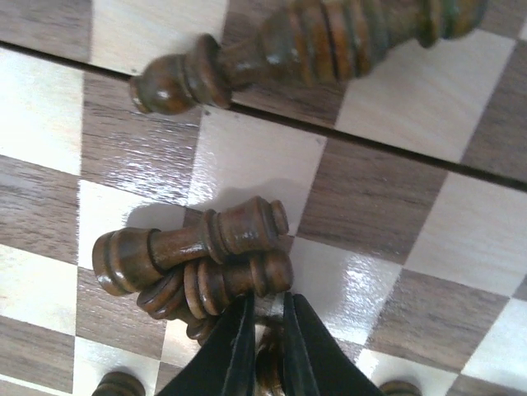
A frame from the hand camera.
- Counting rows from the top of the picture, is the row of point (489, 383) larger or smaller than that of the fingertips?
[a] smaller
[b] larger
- b
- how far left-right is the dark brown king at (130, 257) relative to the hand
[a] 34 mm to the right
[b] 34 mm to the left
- b
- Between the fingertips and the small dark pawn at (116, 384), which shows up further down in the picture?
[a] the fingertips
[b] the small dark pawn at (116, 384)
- b
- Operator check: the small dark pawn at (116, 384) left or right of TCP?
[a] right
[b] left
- b
